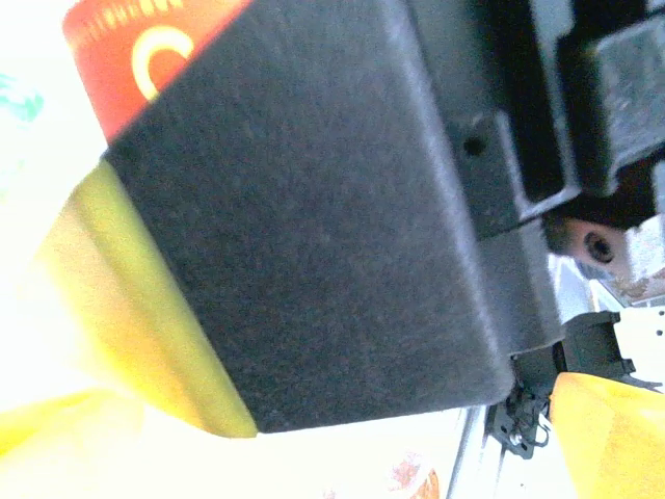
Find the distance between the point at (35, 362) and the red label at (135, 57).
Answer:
About 27.9 centimeters
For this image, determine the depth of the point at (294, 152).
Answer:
About 5.1 centimeters
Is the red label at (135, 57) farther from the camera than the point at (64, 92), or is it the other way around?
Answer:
The point at (64, 92)
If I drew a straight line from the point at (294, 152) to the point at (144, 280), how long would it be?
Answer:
About 3.1 centimeters
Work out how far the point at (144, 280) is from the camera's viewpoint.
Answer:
About 6.1 centimeters
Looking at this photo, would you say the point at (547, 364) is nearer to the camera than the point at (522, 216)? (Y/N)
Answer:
N
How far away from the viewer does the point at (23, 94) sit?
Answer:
About 27.5 centimeters
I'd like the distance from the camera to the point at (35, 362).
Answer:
About 26.6 centimeters
